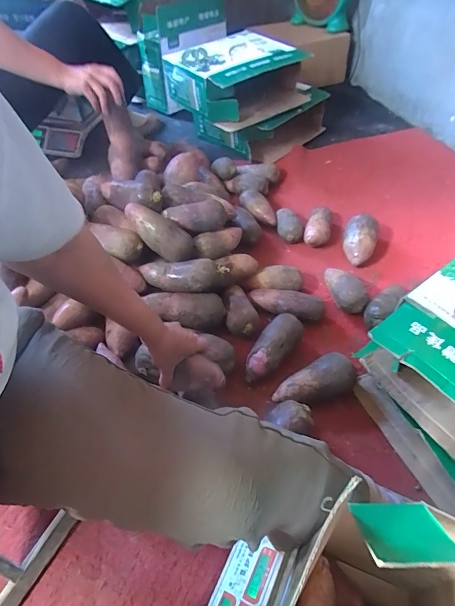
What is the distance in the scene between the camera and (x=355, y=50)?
142.7cm

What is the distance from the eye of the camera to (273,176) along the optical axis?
1.14 metres

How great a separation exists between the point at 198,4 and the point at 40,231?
1.34 m

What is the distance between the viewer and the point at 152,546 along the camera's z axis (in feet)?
2.01

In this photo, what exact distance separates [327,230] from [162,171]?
0.47 m

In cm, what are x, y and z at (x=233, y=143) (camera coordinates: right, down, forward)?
(1.9, -51.9, 123.7)

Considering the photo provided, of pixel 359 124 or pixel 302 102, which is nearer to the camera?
pixel 302 102

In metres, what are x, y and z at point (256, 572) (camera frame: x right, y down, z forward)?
(0.042, 0.383, 0.542)

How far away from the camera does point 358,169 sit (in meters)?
1.24

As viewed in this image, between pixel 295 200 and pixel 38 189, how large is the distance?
922mm

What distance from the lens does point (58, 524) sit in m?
0.61

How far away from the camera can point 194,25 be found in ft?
4.23

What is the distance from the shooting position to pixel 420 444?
68.8cm

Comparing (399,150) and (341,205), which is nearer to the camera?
(341,205)

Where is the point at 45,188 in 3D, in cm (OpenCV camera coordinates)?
(-15.3, -9.7, 32.2)

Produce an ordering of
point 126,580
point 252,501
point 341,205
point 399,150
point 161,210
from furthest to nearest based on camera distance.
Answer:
point 399,150
point 341,205
point 161,210
point 126,580
point 252,501

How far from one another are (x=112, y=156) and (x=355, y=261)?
676 millimetres

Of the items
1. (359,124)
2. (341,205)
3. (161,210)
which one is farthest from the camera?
(359,124)

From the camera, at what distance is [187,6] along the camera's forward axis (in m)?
1.27

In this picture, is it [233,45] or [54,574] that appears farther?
[233,45]

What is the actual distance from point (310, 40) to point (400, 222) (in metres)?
0.93

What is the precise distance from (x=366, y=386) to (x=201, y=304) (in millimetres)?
372

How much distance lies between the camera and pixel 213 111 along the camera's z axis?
1.13 meters
